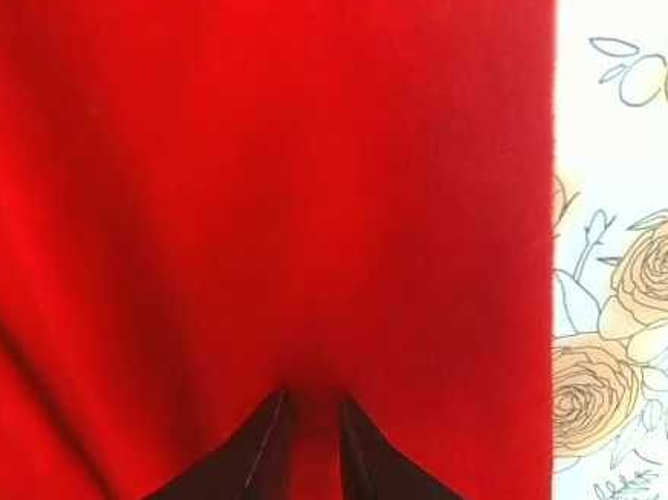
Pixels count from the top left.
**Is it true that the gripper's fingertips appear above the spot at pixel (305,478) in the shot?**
Yes.

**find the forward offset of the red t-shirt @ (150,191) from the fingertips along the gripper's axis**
Estimated 1.7 cm.

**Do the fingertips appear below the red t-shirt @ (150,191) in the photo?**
Yes.

